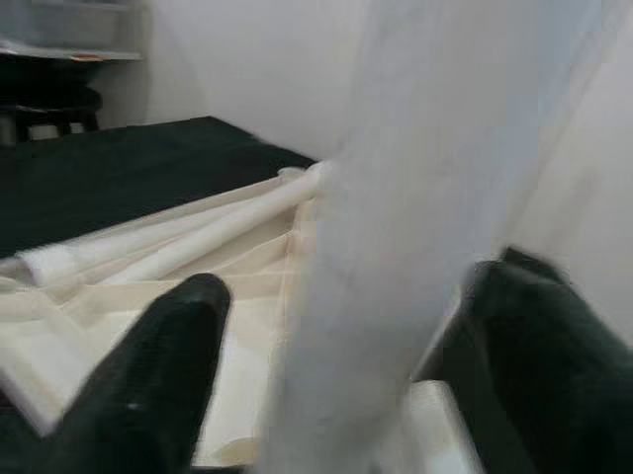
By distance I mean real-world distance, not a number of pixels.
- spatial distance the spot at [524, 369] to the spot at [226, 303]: 6.4 cm.
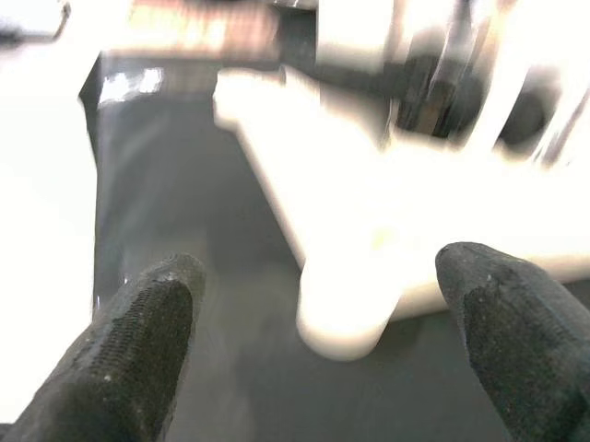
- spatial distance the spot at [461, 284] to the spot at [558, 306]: 2.3 cm.
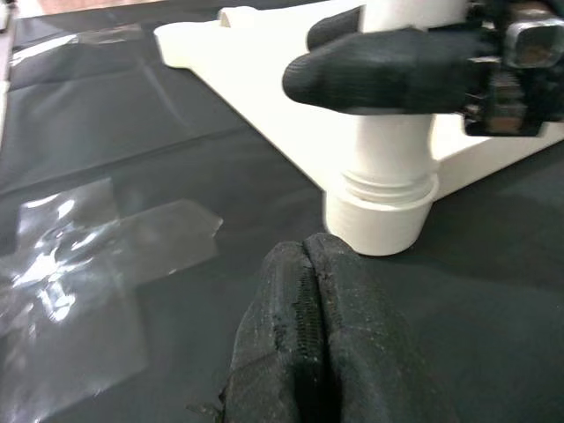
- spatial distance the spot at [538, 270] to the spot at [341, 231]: 11.3 cm.
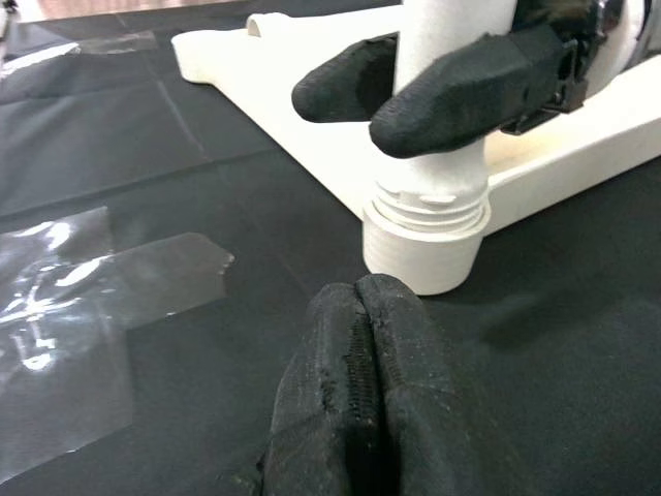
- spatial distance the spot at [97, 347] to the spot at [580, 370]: 20.7 cm.
